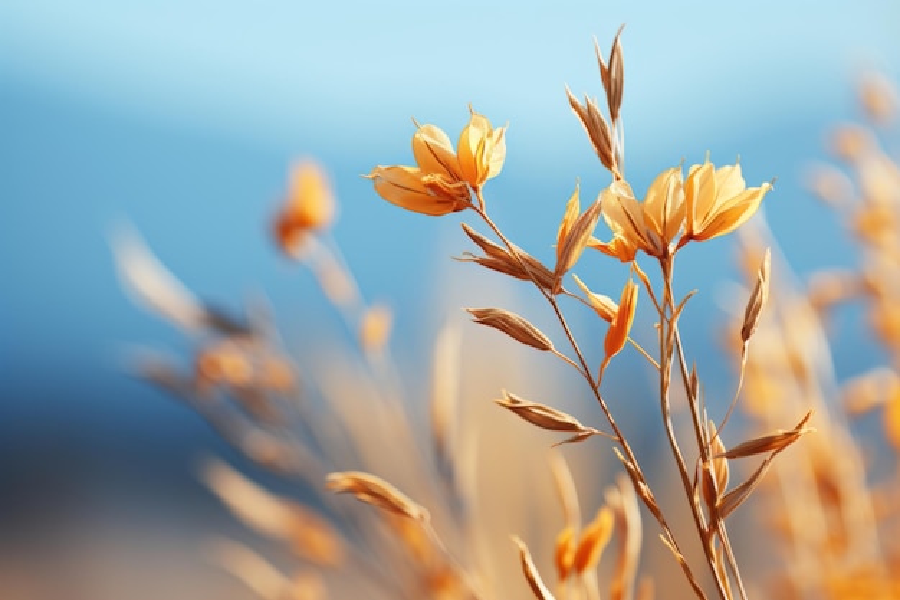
Input: What's the distance from my viewpoint to the flower head seen at <677, 210>?
a) 11.9cm
b) 17.7cm
c) 39.1cm
d) 26.3cm
Output: d
Input: Estimate the distance from the camera to the flower petal seen at <410, 190>.
a) 15.4cm
b) 27.2cm
c) 8.7cm
Output: b
Input: How far are the wildflower seen at <444, 169> and the flower head seen at <677, 210> from each other?
a) 2.3cm
b) 4.6cm
Output: b
Input: Find the depth of the wildflower seen at <444, 169>.
a) 27.1cm
b) 15.6cm
Output: a
Input: I want to know how far the spot at <705, 176> is from the camera.
a) 57.2cm
b) 5.6cm
c) 26.3cm
d) 12.1cm
Output: c
Input: Is the camera more than 40cm away from the spot at <607, 133>?
a) No
b) Yes
Output: a
